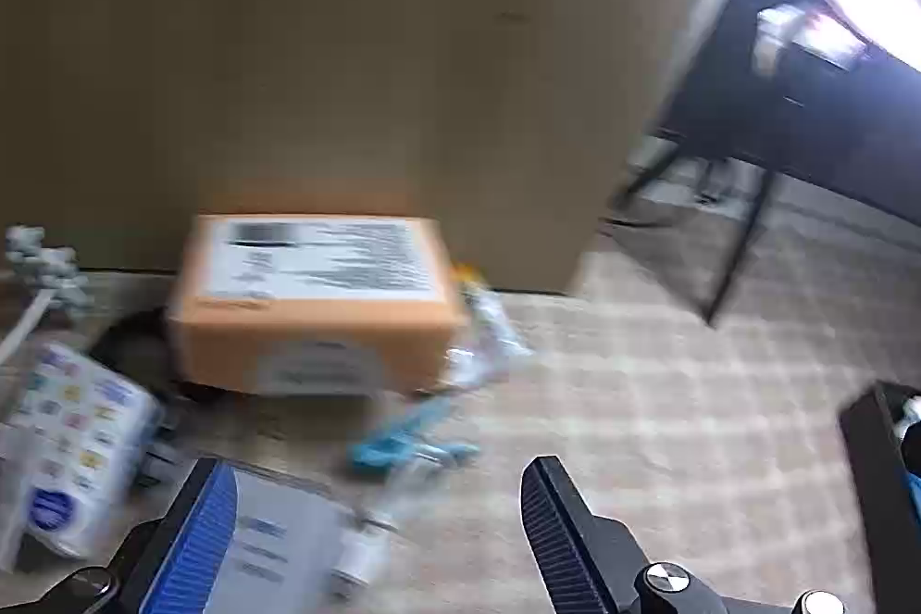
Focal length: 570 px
- the cardboard box @ <285, 305> breadth: 4.5 in.
- the cardboard box @ <285, 305> camera distance: 8.5 in.
